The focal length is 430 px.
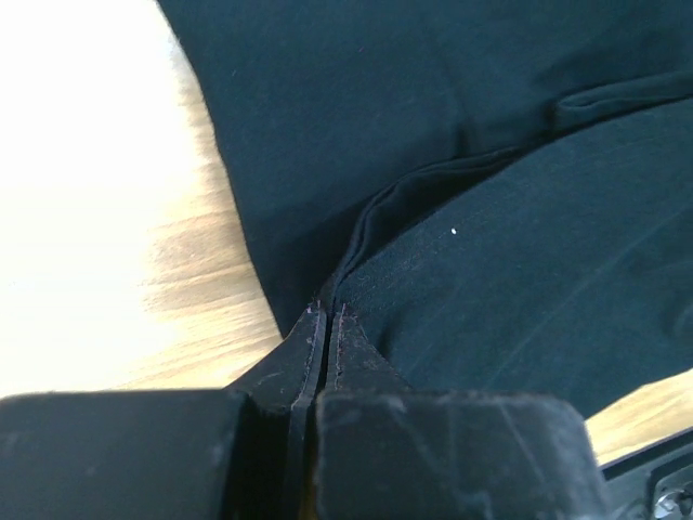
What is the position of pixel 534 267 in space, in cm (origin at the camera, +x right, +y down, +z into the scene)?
(10.3, 0.1, 23.6)

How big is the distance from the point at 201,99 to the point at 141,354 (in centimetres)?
11.3

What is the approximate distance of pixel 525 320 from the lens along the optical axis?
246 mm

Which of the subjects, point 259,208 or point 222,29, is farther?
point 259,208

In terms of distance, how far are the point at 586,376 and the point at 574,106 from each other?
17.3 cm

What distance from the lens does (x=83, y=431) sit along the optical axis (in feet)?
0.103

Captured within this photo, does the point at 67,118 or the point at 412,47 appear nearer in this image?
the point at 67,118

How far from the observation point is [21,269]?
0.531 feet

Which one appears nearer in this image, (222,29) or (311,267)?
(222,29)

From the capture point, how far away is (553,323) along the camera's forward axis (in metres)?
0.257

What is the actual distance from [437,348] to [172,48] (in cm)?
18.6

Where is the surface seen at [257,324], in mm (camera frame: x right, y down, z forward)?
(-44, 28, 201)

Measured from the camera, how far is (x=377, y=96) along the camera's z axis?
0.593ft

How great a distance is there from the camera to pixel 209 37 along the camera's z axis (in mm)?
152

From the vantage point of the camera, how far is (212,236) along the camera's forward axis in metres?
0.181

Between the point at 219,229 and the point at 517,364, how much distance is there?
0.192m

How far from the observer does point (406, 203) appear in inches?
7.90

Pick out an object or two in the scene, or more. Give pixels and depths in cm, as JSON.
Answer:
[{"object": "black t-shirt", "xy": [498, 271], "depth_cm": 22.9}]
